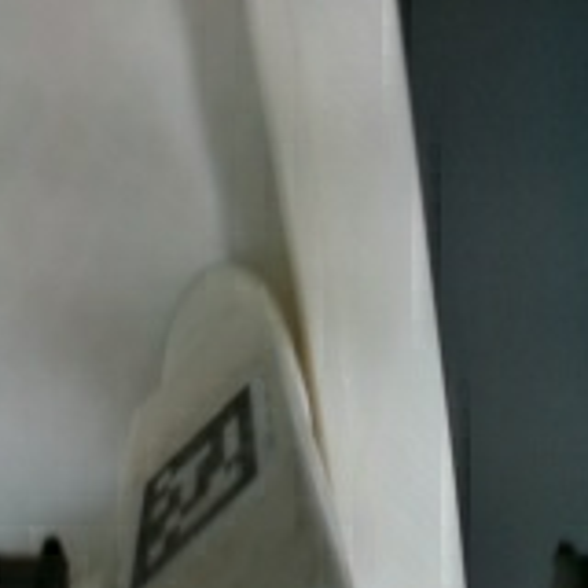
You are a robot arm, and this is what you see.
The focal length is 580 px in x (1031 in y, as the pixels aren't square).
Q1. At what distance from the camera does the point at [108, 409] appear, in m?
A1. It's 0.142 m away.

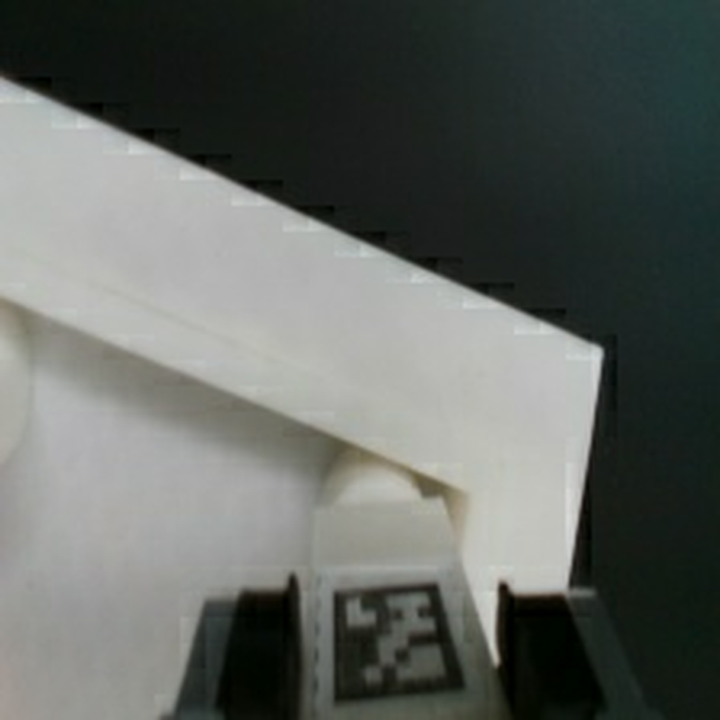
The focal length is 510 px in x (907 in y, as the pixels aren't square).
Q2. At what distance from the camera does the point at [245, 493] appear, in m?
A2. It's 0.141 m away.

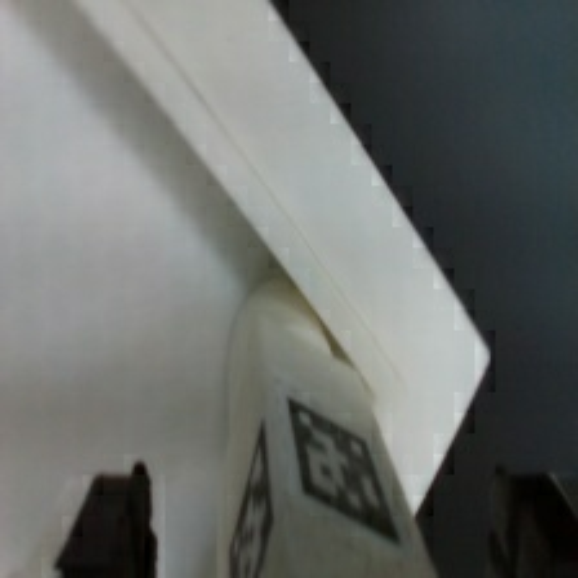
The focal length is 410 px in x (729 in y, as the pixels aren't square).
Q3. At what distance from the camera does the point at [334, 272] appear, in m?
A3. It's 0.107 m away.

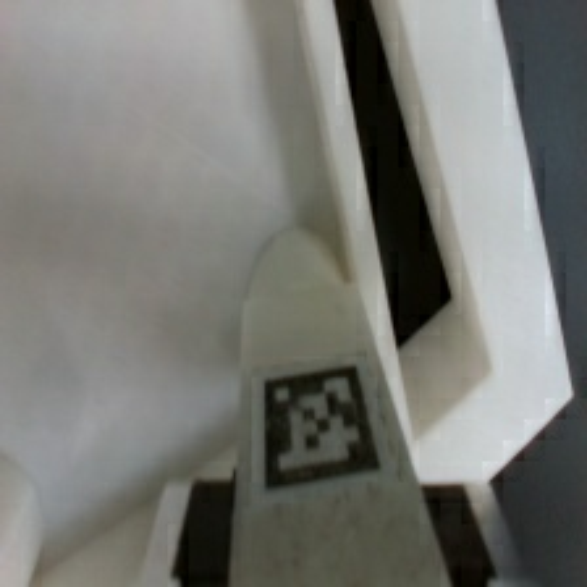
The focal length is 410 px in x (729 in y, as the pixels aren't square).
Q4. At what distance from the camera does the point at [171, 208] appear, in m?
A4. It's 0.124 m away.

